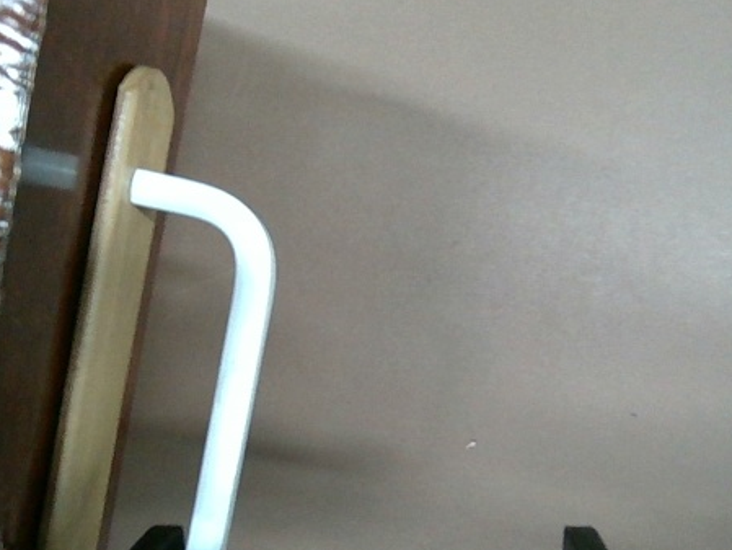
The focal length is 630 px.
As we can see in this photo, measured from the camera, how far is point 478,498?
0.281 meters

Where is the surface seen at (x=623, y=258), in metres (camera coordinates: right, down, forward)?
(0.118, -0.008, 0.282)

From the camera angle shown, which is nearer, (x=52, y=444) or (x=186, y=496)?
(x=52, y=444)

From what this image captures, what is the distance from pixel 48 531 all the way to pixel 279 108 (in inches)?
7.89

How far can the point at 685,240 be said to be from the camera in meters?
0.281

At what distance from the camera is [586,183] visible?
11.13 inches

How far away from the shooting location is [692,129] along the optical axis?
0.282 m

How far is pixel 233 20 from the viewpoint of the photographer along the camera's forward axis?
287 mm

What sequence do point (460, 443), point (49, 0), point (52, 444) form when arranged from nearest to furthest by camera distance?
point (49, 0), point (52, 444), point (460, 443)

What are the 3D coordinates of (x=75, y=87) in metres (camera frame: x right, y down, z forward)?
(-0.053, -0.035, 0.124)

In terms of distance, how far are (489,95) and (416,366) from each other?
125 mm

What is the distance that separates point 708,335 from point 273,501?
0.705 feet

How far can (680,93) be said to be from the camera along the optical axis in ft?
0.927

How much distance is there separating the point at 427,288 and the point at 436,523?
10.8cm

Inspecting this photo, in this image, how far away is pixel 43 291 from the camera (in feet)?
0.404

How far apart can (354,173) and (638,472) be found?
19.0cm

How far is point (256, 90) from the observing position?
286mm

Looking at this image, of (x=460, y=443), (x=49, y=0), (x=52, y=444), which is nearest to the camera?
(x=49, y=0)

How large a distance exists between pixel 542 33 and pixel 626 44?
0.039 metres

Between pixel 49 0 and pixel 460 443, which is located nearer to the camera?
pixel 49 0

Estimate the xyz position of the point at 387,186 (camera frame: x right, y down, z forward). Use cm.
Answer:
(1.0, -3.9, 28.5)

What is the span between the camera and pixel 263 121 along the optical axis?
0.939 feet

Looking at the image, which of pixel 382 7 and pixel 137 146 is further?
pixel 382 7
